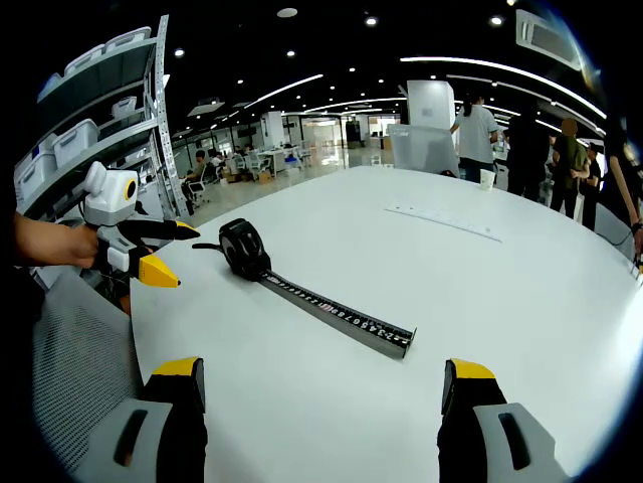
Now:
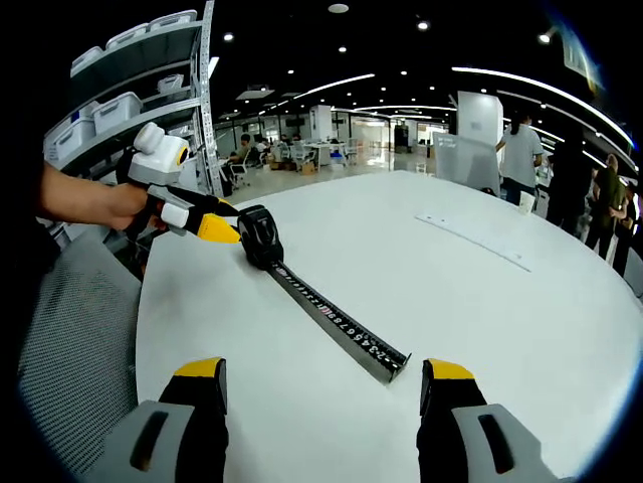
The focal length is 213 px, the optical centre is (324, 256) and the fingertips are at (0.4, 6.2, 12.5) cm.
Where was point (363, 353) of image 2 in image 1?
[372, 338]
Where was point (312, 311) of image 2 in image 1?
[314, 310]
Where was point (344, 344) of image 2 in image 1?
[353, 334]
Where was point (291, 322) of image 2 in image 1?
[292, 323]
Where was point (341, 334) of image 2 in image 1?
[348, 326]
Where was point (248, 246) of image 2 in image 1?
[235, 260]
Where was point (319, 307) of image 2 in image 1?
[320, 306]
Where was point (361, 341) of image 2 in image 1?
[368, 328]
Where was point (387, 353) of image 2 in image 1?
[395, 333]
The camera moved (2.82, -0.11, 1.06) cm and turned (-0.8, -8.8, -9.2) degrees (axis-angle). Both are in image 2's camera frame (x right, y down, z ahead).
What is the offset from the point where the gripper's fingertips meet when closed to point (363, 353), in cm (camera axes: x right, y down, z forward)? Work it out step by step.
Match in image 1: (372, 338)
Lens distortion: small
Corrected for the turn = (372, 338) rotated by (0.8, 8.8, 9.2) degrees = (393, 348)
Shift in x = 393 − 363 = 30 px
Pixels from centre = 393 − 324 = 69 px
Depth = (focal length × move right − pixels from centre × move ahead) / shift = (213 × 2.82 − 69 × 1.06) / 30 = (600.66 − 73.14) / 30 = 527.52 / 30 = 17.6 cm
Right of the camera ≈ 3.5 cm
Down from the camera ≈ 8.7 cm
From the fingertips = (right, down, depth) − fingertips = (3.5, 8.7, 17.6) − (0.4, 6.2, 12.5) = (3.1, 2.5, 5.1) cm
Is that point where the fingertips would close? no
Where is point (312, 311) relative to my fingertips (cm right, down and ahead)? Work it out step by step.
Match in image 1: (314, 310)
Lens distortion: small
Corrected for the turn = (314, 310) rotated by (0.8, 8.8, 9.2) degrees = (338, 307)
Shift in x = 338 − 312 = 26 px
Pixels from centre = 338 − 324 = 14 px
Depth = (focal length × move right − pixels from centre × move ahead) / shift = (213 × 2.82 − 14 × 1.06) / 26 = (600.66 − 14.84) / 26 = 585.82 / 26 = 22.5 cm
Right of the camera = (x − centre x) × depth / focal length = (312 − 324) × 22.5 / 213 = -1.3 cm
Down from the camera = (y − centre y) × depth / focal length = (311 − 256) × 22.5 / 213 = 5.8 cm
From the fingertips = (right, down, depth) − fingertips = (-1.3, 5.8, 22.5) − (0.4, 6.2, 12.5) = (-1.7, -0.4, 10.0) cm
Is that point where the fingertips would close? no
